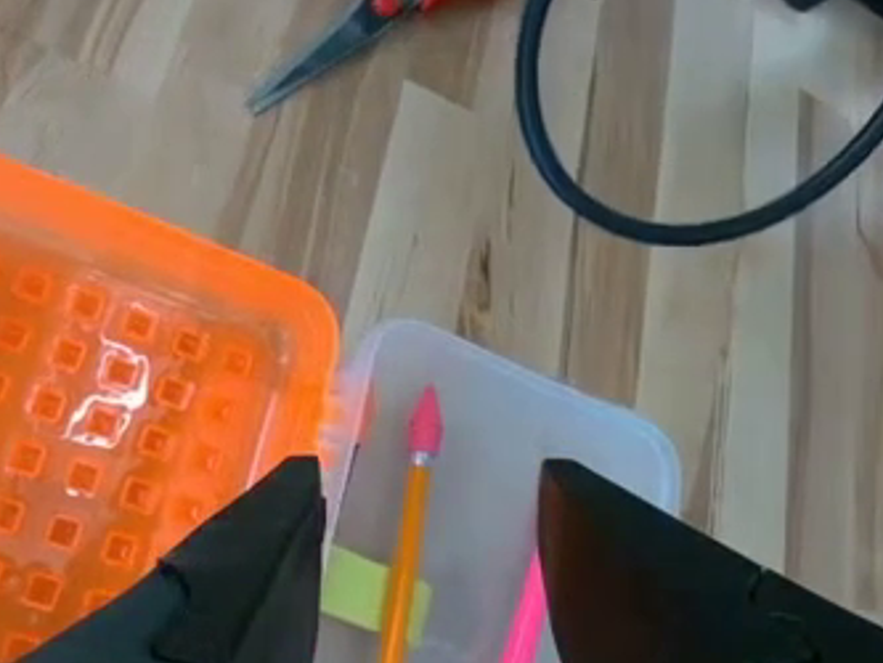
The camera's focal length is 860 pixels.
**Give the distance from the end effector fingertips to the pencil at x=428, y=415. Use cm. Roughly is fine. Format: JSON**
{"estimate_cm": 19}

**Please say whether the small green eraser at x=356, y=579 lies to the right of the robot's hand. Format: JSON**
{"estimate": false}

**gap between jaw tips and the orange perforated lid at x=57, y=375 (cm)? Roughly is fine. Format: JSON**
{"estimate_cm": 19}

